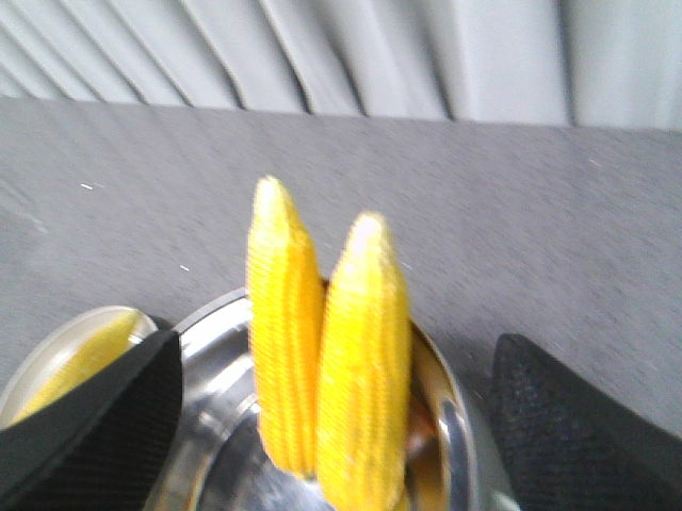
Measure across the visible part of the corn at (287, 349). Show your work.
Real span ~ 17.2 cm
Endpoints: (282, 186), (292, 472)
Span in pixels = sqrt((292 - 282)**2 + (472 - 186)**2) = 286 px
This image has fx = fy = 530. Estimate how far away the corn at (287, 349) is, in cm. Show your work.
Depth = focal length * real span / span in pixels = 530 * 17.2 / 286 = 31.9 cm
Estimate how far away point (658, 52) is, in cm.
44.2
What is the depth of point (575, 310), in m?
0.405
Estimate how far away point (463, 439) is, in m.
0.244
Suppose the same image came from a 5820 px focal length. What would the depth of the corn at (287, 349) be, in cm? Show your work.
Depth = focal length * real span / span in pixels = 5820 * 17.2 / 286 = 350.0 cm
